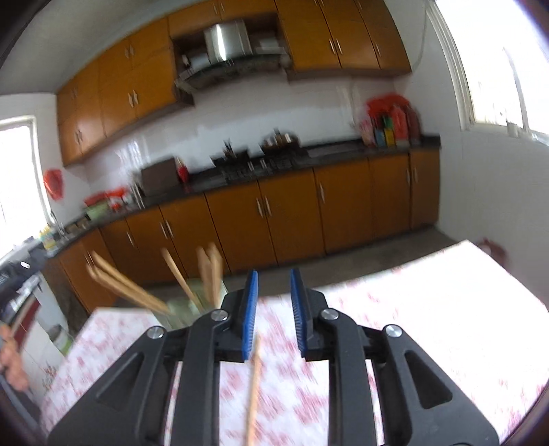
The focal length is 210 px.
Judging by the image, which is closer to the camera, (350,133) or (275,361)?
(275,361)

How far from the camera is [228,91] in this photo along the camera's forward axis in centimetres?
162.7

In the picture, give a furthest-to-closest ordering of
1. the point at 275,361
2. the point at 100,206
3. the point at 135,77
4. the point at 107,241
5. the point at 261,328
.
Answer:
the point at 100,206, the point at 107,241, the point at 135,77, the point at 261,328, the point at 275,361

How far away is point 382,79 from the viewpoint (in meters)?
1.581

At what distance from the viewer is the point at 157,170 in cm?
179.3

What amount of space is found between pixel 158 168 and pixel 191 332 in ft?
6.959

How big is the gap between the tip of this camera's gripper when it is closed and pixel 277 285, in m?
1.414

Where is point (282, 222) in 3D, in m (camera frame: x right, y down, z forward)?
(0.060, -0.009, 1.495)

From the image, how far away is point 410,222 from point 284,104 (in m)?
1.524

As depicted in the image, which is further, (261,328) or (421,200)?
(421,200)

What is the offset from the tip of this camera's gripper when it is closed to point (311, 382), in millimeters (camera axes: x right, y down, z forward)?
(59, 216, 133)

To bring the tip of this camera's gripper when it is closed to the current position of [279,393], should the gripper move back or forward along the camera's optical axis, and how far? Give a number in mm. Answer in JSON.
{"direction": "forward", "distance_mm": 124}

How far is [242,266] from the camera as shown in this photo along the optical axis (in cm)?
162.4

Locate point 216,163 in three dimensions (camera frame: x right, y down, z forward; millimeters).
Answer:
(-440, -465, 1545)

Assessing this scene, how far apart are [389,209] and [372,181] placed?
0.297 metres

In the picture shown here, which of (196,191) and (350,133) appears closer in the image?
(196,191)

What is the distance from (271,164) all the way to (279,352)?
1.366 metres

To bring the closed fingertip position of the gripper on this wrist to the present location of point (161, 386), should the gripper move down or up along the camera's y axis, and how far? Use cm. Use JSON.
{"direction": "down", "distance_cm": 1.8}

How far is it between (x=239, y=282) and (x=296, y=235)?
1.900 feet

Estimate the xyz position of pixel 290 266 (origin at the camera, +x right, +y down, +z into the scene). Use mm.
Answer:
(134, 336, 1663)

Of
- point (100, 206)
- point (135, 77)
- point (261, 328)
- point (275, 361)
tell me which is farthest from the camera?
point (100, 206)

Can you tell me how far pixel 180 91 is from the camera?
52.43 inches

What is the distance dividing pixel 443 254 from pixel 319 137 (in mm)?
1636

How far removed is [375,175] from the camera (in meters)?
1.384

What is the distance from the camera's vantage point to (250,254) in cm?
158.5

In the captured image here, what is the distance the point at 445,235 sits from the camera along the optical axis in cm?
146.3

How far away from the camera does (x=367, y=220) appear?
1.519 m
